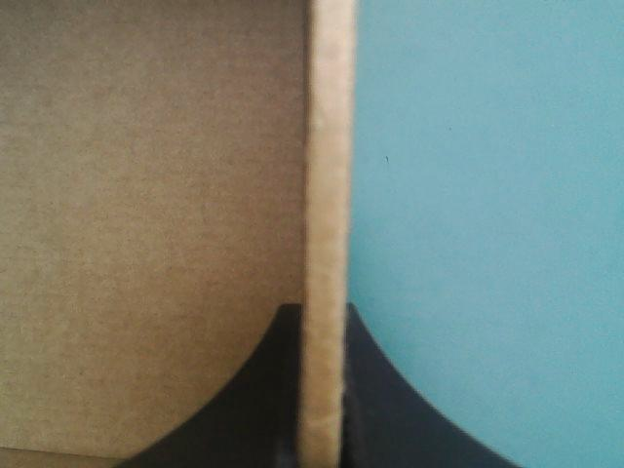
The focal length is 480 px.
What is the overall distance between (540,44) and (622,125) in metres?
0.089

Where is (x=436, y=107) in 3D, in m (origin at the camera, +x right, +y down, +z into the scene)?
(0.100, -0.083, 0.387)

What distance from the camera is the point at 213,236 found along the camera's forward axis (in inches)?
6.27

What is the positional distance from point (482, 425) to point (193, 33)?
0.311 m

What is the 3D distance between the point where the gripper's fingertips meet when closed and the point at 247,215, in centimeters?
5.2

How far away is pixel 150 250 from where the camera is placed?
0.160m

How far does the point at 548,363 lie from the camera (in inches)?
13.22

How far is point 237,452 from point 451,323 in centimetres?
31.2

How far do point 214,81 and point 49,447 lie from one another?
0.462 feet

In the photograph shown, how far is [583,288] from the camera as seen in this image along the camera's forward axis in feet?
1.130

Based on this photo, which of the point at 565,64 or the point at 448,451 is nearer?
the point at 448,451

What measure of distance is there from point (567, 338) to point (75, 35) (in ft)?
1.130

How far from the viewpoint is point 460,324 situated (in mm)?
348

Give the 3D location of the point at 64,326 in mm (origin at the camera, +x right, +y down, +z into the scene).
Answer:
(-84, 39, 165)

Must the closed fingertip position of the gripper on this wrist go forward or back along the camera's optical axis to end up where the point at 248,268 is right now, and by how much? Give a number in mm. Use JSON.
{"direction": "forward", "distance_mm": 38}

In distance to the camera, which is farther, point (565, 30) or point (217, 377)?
point (565, 30)

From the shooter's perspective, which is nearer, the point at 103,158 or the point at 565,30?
the point at 103,158

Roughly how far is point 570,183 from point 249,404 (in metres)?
0.355

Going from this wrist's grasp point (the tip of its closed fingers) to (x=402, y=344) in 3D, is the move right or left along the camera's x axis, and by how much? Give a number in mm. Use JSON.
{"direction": "right", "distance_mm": 64}

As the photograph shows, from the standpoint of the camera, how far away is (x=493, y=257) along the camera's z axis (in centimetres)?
35.6

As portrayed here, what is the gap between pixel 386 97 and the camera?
1.290 feet

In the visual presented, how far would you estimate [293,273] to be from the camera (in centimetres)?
16.0

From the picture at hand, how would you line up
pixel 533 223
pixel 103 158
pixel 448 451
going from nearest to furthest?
pixel 448 451 → pixel 103 158 → pixel 533 223

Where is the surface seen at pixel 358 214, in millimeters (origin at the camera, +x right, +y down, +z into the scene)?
(37, 2, 374)

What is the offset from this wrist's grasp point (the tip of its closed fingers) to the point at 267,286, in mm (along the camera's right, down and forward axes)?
(-16, -7, 39)

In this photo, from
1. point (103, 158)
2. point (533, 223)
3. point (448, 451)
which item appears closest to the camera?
point (448, 451)

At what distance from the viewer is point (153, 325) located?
0.164 meters
